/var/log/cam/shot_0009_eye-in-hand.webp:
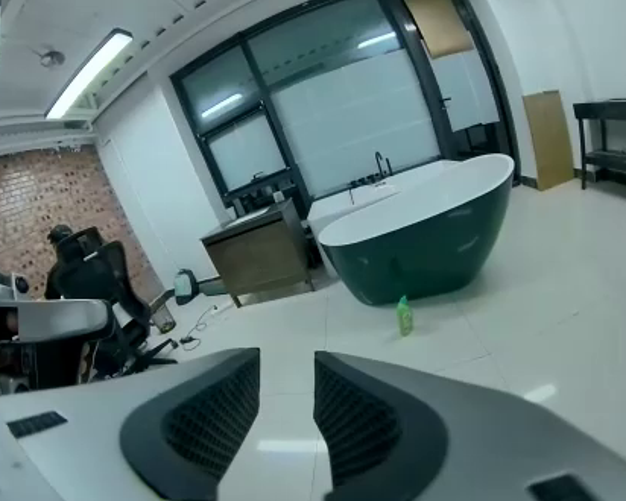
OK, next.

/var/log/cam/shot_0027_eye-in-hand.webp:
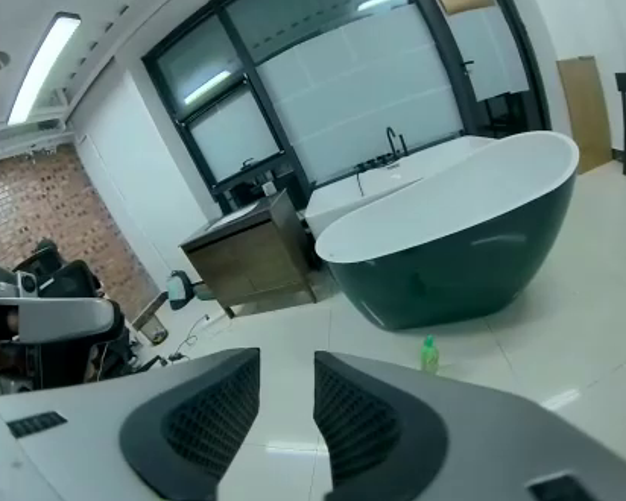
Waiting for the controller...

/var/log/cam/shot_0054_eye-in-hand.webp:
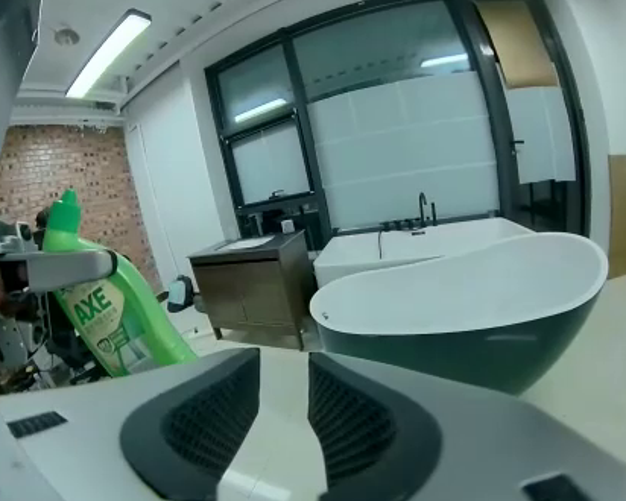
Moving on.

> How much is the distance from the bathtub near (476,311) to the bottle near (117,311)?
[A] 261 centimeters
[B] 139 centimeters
B
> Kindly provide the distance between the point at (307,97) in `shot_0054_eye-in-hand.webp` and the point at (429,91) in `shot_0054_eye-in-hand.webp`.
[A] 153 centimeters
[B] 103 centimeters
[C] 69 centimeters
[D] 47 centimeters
B
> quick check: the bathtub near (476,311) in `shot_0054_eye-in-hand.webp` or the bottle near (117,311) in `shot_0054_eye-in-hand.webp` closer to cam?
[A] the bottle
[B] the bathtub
A
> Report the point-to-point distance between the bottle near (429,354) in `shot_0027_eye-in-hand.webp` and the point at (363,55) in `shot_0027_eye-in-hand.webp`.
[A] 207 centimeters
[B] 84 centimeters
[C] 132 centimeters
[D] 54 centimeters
A
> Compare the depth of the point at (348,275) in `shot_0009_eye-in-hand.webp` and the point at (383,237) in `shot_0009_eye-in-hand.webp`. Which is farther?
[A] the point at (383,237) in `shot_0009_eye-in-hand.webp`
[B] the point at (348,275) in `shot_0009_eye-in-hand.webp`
B
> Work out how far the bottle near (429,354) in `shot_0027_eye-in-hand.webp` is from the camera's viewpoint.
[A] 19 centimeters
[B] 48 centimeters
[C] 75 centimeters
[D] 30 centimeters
C
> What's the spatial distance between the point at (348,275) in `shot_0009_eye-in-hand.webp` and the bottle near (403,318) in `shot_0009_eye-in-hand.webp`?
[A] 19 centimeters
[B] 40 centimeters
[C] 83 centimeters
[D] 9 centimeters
B
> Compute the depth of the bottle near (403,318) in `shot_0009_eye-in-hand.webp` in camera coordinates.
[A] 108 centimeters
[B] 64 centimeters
A
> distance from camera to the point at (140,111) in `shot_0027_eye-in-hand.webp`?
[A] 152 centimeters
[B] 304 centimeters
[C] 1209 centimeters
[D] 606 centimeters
A
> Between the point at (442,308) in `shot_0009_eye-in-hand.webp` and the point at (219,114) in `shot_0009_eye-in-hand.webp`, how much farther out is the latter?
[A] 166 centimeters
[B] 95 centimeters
B
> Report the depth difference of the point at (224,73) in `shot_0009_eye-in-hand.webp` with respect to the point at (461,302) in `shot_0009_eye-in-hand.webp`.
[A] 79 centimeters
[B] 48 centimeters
A
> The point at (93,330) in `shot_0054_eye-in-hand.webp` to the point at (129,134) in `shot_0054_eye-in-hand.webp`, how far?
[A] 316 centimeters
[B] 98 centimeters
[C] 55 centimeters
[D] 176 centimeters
A
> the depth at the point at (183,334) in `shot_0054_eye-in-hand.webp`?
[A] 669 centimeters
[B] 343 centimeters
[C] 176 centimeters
C
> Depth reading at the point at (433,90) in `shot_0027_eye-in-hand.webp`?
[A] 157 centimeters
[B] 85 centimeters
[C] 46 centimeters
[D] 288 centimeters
A
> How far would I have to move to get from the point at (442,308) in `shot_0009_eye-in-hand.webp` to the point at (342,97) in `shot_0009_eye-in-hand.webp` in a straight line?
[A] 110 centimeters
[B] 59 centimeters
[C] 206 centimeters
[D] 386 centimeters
C
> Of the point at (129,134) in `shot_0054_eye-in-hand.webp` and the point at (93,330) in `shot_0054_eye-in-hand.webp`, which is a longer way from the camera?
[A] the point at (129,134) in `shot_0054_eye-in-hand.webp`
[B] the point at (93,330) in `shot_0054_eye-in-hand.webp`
A
